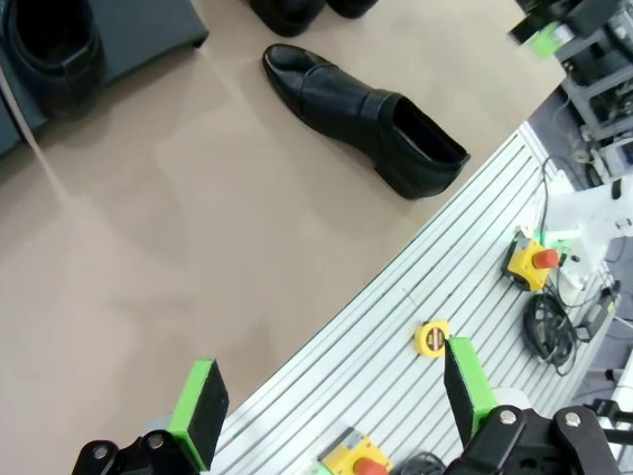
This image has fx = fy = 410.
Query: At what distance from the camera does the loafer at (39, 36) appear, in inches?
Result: 11.2
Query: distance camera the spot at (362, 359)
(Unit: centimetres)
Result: 61.2
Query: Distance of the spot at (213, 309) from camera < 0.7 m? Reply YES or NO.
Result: YES
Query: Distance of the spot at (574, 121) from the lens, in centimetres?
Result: 214.9
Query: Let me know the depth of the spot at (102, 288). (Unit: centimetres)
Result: 37.5
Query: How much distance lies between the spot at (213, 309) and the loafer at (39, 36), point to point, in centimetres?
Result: 33.2
